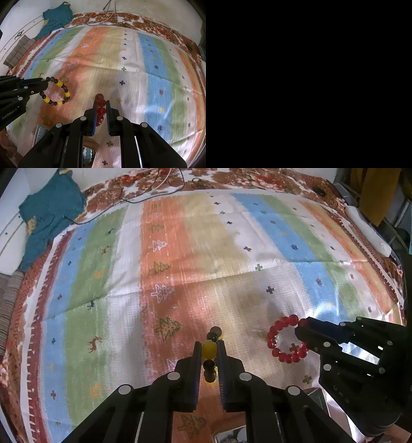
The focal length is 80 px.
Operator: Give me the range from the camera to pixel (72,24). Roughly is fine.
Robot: 0.55 metres
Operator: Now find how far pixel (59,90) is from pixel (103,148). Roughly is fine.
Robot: 0.21 metres
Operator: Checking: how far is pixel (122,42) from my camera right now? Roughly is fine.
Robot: 0.34 metres
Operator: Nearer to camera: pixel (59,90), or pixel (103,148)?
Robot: Pixel (103,148)
